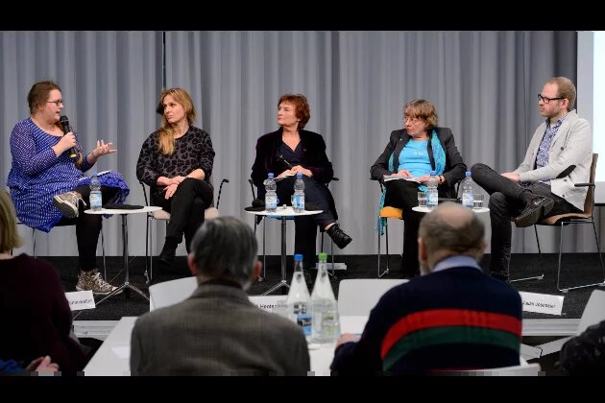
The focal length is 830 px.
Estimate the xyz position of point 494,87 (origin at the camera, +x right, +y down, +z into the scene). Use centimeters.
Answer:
(164, -97, 709)

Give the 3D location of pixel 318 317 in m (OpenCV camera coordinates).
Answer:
(0.05, 0.36, 2.55)

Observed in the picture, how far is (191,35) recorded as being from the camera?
7031 millimetres

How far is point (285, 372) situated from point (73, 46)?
18.6 feet

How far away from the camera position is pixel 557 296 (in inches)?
131

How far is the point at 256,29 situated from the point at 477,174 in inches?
89.9

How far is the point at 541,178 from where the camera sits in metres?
5.45

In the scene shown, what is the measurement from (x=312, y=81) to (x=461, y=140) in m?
1.38

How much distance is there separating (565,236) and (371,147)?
1.88 m

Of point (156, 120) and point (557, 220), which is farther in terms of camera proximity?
point (156, 120)

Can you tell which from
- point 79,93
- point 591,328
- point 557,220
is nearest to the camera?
point 591,328

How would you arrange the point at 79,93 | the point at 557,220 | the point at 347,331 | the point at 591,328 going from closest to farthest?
the point at 591,328
the point at 347,331
the point at 557,220
the point at 79,93

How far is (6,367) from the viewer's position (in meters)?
2.14

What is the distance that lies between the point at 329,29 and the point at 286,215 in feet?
7.19

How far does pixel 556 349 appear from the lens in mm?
4309

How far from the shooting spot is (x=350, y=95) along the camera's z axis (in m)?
7.11

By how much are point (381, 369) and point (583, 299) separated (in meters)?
3.34

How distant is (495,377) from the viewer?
69.4 inches

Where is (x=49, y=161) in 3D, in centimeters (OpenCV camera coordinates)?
(-161, -25, 526)

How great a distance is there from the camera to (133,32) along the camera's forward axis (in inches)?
275

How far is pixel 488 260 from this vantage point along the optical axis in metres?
6.69

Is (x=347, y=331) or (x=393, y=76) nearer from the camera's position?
(x=347, y=331)
